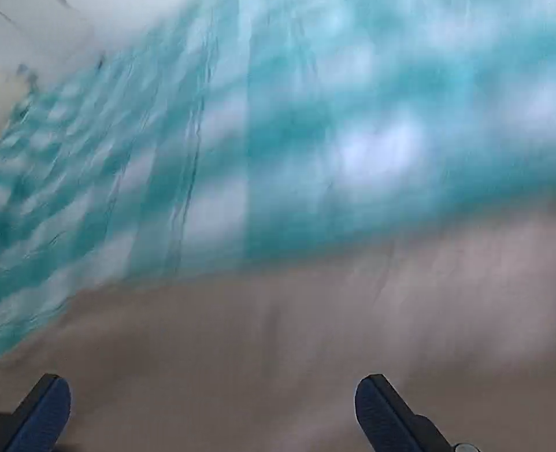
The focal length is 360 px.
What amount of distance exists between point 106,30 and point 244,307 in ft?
7.621

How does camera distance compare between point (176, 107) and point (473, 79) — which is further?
point (176, 107)

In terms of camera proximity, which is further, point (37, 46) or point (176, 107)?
point (37, 46)

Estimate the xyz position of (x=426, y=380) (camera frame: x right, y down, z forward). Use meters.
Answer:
(0.087, 0.081, 0.175)

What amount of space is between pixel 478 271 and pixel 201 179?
31.9cm

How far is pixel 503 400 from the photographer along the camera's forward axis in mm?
143

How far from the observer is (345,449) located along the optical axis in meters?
0.170

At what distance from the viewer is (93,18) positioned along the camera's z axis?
1.798 meters

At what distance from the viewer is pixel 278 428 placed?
0.197 metres

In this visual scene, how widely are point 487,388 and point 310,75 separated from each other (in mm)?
400

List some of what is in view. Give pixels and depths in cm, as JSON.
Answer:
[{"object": "checked sheet", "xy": [263, 139], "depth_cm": 40.1}, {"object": "pants", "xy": [292, 371], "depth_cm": 22.0}]

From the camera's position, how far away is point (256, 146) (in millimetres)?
399

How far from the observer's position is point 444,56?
33.8 centimetres

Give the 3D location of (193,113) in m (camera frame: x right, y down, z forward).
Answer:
(-0.127, -0.183, 0.541)

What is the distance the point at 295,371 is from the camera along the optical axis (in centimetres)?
21.9

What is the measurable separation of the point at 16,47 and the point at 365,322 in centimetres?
260.1

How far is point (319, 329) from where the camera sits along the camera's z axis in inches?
9.08

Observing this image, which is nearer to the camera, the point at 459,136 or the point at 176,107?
the point at 459,136
